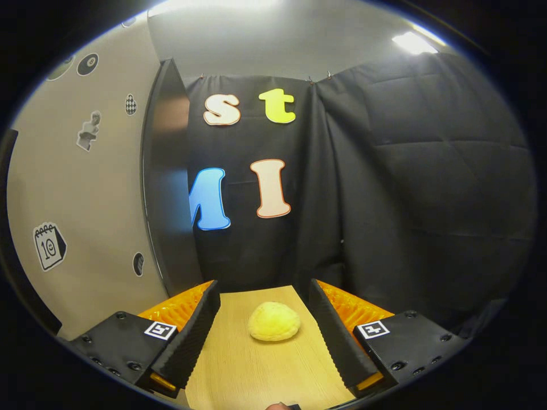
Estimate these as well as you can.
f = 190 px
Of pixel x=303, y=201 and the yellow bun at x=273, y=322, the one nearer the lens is the yellow bun at x=273, y=322.
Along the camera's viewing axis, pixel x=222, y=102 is 80.3 centimetres out.
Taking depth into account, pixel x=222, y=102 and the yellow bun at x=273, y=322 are 111.2 centimetres apart.
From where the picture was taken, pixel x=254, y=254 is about 84.4 centimetres away.
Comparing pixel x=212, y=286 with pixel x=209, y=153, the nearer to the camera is pixel x=212, y=286.
